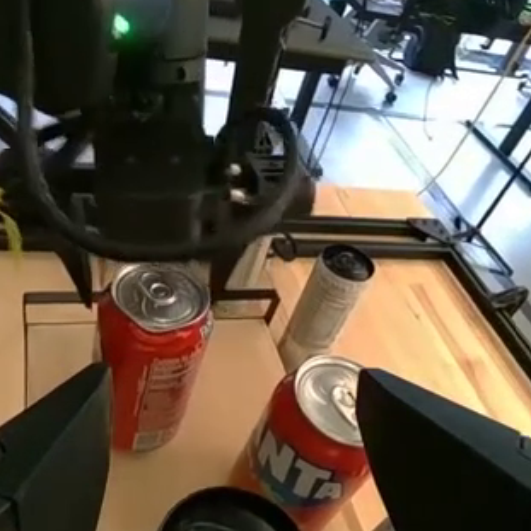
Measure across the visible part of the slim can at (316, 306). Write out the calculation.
Real size ~ 5.2 cm
Opposite edges: (299, 298), (345, 320)
Size in the image = sqrt((345 - 299)**2 + (320 - 298)**2) = 51 px
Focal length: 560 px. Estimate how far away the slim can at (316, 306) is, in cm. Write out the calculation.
Depth = focal length * real size / size in the image = 560 * 5.2 / 51 = 57.1 cm
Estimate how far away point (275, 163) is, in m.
0.321
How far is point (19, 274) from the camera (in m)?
0.659
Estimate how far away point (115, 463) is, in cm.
35.9
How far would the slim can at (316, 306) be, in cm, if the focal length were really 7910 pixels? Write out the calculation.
Depth = focal length * real size / size in the image = 7910 * 5.2 / 51 = 806.5 cm
